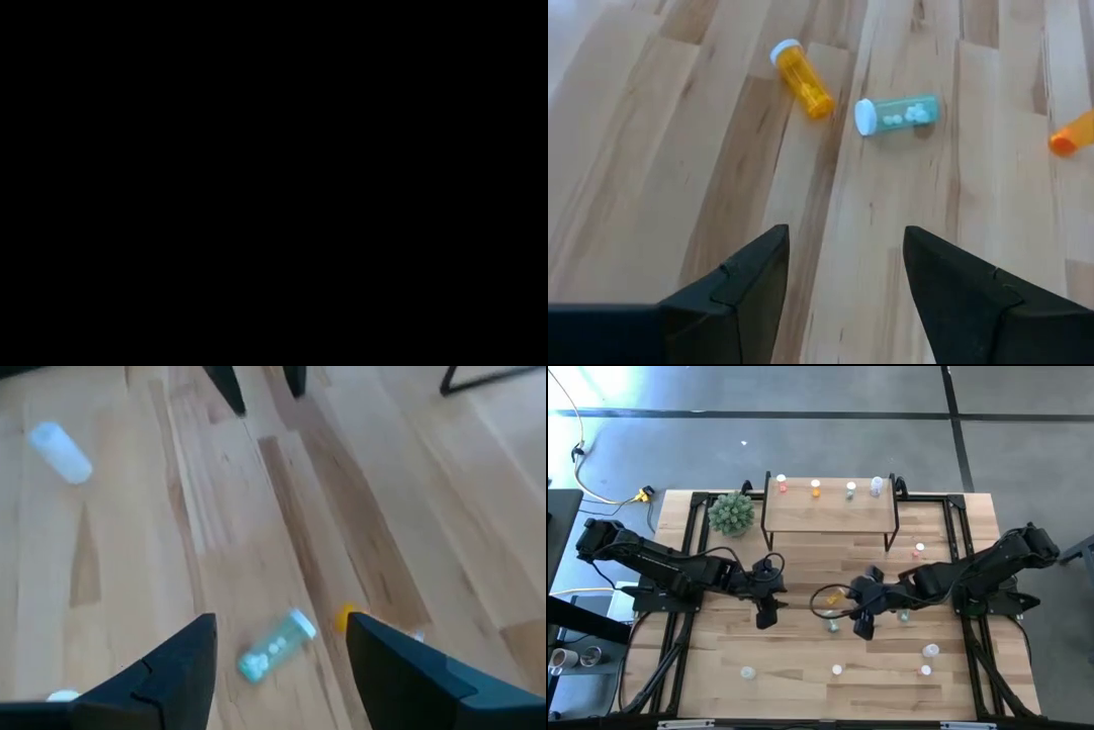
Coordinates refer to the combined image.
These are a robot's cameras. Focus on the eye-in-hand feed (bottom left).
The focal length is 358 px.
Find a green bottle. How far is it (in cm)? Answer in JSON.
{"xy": [275, 646], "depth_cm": 28.2}
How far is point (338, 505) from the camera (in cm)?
33.4
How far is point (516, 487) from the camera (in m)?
0.319
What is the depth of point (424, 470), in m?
0.339
